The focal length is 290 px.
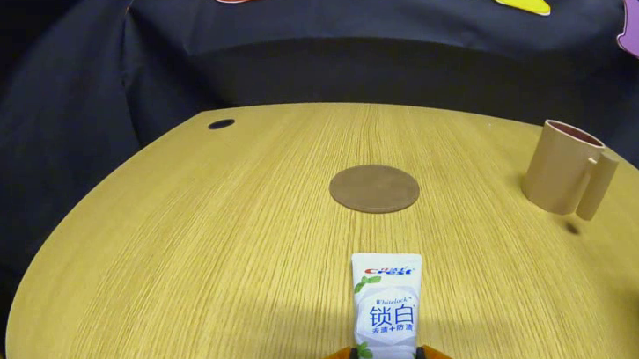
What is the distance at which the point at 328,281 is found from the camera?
0.19 m

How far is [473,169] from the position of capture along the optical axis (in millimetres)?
328

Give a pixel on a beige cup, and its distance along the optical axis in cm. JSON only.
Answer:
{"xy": [566, 167], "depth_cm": 20.5}

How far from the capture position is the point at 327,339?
14.3cm

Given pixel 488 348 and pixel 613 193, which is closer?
pixel 488 348

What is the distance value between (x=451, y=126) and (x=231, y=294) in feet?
1.57

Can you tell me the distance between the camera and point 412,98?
0.56m

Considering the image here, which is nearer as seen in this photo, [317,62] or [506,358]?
[506,358]

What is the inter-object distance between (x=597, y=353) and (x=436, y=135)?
0.41 m

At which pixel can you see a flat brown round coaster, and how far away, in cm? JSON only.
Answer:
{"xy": [374, 188], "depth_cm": 29.0}

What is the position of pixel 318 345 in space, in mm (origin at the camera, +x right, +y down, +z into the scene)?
(-6, 109, 140)

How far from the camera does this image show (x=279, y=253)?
0.706ft

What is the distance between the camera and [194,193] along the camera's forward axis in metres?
0.32

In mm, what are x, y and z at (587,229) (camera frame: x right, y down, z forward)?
(296, 45, 205)

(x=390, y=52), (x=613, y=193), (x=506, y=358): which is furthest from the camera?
(x=390, y=52)

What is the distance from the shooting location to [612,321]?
10.1 centimetres

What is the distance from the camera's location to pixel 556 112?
48.1cm

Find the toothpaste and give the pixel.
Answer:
[386, 330]

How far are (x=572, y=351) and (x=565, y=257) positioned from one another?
0.367 ft

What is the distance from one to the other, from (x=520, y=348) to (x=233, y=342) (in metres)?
0.19
